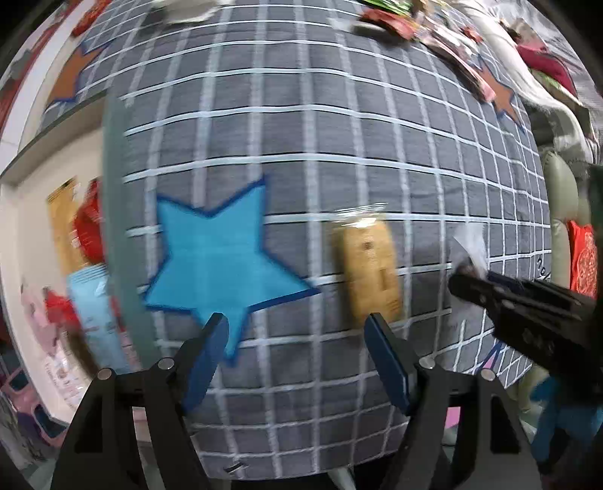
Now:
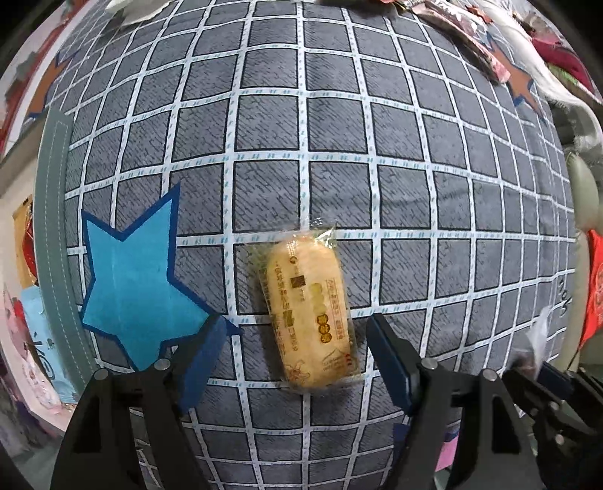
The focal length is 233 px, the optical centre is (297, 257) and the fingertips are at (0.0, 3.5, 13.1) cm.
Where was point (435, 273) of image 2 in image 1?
[444, 245]
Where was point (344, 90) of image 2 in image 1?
[381, 113]
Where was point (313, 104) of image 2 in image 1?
[363, 123]
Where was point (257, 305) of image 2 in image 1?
[335, 267]
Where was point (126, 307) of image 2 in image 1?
[210, 279]
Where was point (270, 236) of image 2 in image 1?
[343, 216]
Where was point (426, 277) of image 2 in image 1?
[438, 247]
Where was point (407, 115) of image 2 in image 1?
[421, 134]
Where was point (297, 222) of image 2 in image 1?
[358, 207]
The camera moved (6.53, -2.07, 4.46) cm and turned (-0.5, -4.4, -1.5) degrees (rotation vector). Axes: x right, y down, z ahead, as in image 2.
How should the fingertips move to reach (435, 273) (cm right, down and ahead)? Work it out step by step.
Same point in image 1: (444, 245)
Lens distortion: too large to triangulate
Estimated depth ≈ 14.1 cm
Right of the camera ≈ 9.6 cm
Down from the camera ≈ 1.2 cm
Offset = (right, down, depth) - fingertips = (9.6, 1.2, 14.1) - (0.0, 3.5, 13.1) = (9.6, -2.3, 1.0) cm
Between the fingers? no
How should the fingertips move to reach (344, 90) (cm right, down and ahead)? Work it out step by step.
Same point in image 1: (381, 113)
Lens distortion: too large to triangulate
Estimated depth ≈ 13.0 cm
Right of the camera ≈ 3.3 cm
Down from the camera ≈ -11.7 cm
Offset = (right, down, depth) - fingertips = (3.3, -11.7, 13.0) - (0.0, 3.5, 13.1) = (3.3, -15.2, -0.1) cm
Between the fingers? no
